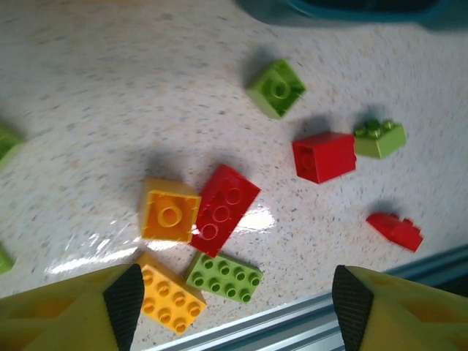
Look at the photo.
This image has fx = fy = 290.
- Distance check: which is farther from the gripper's fingertips, the red lego at (228, 194) or the yellow lego at (172, 303)? Return JSON.
- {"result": "yellow lego"}
- Which direction in the image, down or up, should the red lego at (228, 194) be moved toward the studs-up green brick at (223, 276)? Return JSON.
- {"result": "down"}
- Are the fingers to the left of the studs-up green brick at (223, 276)? Return JSON.
- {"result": false}
